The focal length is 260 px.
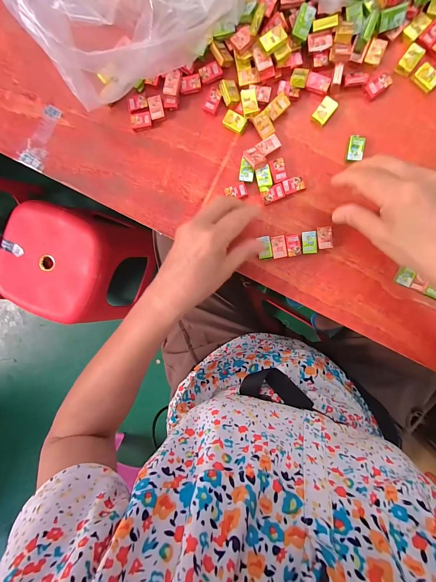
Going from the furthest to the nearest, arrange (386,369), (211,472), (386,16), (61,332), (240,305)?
(61,332)
(240,305)
(386,369)
(386,16)
(211,472)

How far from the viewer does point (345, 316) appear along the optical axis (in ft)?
1.028

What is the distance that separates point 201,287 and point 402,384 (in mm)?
333

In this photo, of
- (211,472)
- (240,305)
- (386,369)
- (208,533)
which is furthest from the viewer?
(240,305)

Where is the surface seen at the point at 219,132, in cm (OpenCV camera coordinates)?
(0.2, -19.1, 31.5)

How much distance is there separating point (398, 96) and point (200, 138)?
0.225 meters

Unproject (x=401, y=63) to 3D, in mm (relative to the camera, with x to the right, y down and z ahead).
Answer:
(198, -244, 281)

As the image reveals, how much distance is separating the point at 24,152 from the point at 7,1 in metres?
0.158

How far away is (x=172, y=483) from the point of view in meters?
0.210

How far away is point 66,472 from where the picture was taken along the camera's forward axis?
0.744ft

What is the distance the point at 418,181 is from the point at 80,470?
1.210 ft

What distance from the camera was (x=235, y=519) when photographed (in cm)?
17.9

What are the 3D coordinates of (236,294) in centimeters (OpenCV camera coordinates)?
(3.3, 0.6, 46.9)

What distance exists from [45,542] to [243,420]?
17.0cm

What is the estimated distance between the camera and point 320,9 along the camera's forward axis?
0.272 meters

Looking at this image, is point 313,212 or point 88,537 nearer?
point 88,537

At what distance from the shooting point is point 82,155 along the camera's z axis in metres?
0.339

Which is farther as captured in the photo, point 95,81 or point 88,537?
point 95,81

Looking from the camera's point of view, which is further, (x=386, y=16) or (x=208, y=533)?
(x=386, y=16)

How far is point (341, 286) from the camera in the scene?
31.5 centimetres

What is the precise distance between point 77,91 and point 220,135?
0.163 meters

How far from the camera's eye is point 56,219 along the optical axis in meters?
0.669

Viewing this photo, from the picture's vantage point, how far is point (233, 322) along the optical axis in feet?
1.530
